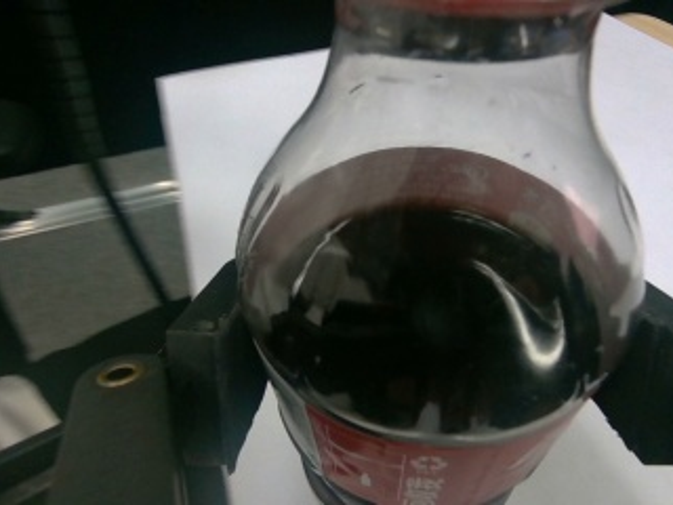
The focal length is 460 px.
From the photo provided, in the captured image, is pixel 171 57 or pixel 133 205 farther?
pixel 133 205

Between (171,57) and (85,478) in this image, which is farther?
(171,57)

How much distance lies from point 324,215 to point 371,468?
0.038 metres

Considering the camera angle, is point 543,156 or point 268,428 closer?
point 543,156

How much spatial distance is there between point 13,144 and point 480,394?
370 millimetres

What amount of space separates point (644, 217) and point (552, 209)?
10.78 inches

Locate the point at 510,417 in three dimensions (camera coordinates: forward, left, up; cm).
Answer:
(5.9, -2.3, -2.2)

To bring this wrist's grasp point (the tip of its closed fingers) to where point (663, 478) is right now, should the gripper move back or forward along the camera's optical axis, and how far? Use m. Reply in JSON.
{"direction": "forward", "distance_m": 0.062}

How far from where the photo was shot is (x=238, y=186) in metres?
0.331

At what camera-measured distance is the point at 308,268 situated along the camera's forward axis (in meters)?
0.063

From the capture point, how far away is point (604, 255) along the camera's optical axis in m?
0.061

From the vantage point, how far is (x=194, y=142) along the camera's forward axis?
373 mm

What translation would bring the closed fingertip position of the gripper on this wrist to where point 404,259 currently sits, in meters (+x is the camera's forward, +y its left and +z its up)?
(-0.053, 0.010, 0.005)

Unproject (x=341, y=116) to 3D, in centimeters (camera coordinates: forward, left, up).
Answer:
(6.1, -0.1, 1.8)

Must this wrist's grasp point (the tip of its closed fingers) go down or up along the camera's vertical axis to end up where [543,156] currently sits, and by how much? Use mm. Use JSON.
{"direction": "up", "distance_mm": 19}

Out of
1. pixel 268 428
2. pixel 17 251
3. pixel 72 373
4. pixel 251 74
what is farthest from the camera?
pixel 17 251

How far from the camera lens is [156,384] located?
0.065 m

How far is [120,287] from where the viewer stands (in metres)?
1.188

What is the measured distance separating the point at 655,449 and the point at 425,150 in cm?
6.2

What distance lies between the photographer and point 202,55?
89.3cm

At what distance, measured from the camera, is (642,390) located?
0.069 meters

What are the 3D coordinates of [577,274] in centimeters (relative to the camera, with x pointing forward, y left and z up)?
(5.9, -3.2, -0.3)

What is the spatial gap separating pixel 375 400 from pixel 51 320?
1276 mm

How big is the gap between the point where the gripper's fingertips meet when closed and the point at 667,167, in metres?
0.299

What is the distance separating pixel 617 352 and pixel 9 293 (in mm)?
1418

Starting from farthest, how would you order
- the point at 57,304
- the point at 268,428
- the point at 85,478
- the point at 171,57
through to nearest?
the point at 57,304 > the point at 171,57 > the point at 268,428 > the point at 85,478

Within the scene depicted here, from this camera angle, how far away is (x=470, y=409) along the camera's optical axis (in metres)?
0.058
